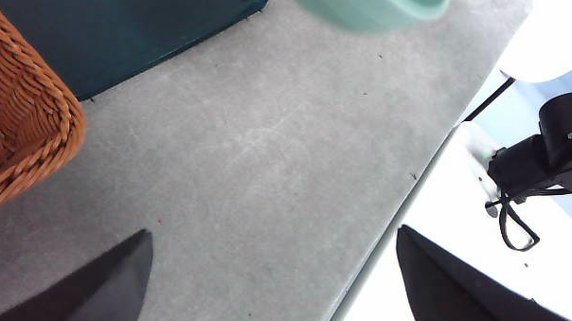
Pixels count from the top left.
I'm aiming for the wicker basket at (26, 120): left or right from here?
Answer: Left
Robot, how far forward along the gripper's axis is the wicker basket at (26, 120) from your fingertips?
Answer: 15.9cm
